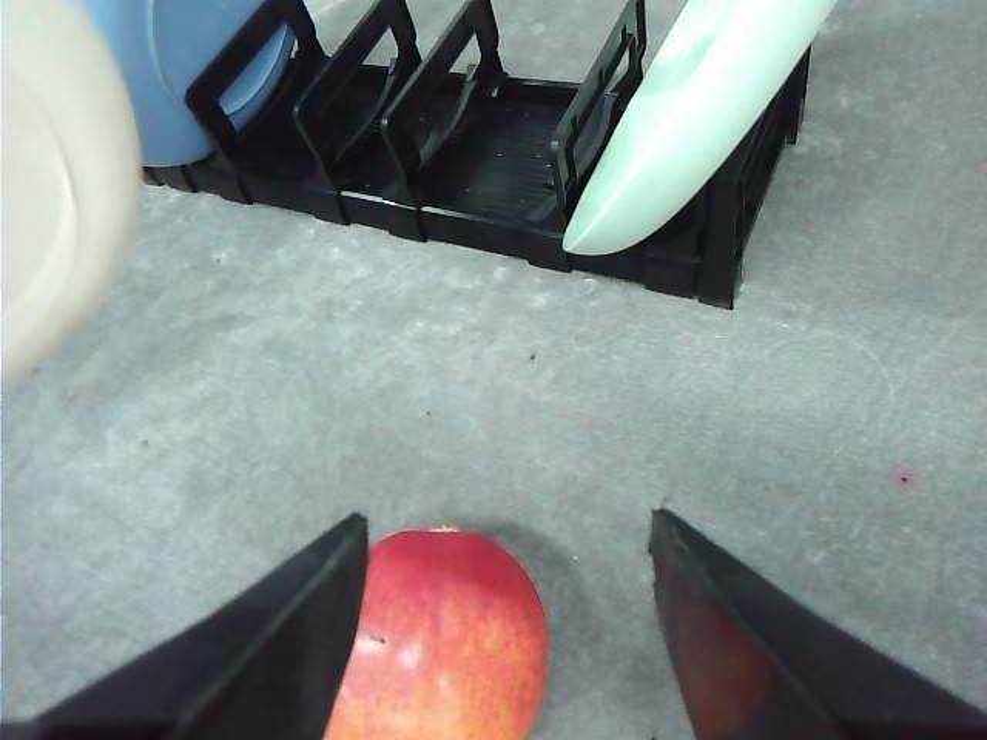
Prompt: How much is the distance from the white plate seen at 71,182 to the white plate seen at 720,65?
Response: 21.7 cm

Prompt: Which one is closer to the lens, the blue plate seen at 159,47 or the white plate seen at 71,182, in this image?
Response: the white plate

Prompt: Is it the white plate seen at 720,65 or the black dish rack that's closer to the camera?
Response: the white plate

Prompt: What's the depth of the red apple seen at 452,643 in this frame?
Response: 20.4 cm

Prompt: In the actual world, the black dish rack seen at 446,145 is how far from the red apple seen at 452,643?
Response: 28.9 cm

